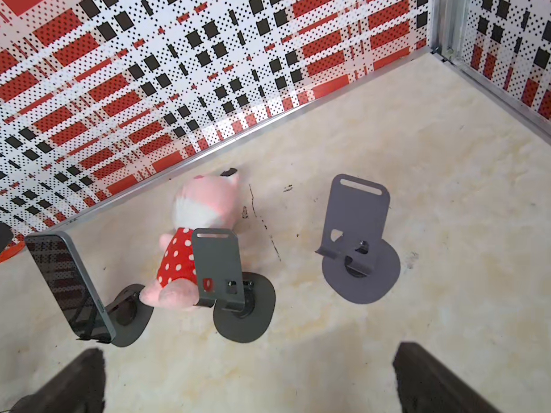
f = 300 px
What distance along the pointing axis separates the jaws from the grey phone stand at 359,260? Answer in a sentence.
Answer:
Measured along the approach axis, the fingertips are short of the grey phone stand at 359,260 by 18 cm.
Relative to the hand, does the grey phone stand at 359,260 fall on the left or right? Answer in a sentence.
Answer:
Horizontally, the grey phone stand at 359,260 is offset from the gripper to the right.
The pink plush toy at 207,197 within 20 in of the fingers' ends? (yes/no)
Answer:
yes
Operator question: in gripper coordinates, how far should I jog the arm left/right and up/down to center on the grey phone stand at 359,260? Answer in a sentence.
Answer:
To center the grey phone stand at 359,260 on the tool axis, the gripper moves 11 cm to the right and 10 cm down.
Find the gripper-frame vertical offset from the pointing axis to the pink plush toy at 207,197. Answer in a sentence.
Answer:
In the end effector's frame, the vertical correction needed to align with the pink plush toy at 207,197 is 9 cm down.
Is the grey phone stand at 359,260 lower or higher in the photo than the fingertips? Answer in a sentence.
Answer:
The grey phone stand at 359,260 is higher in the photo.
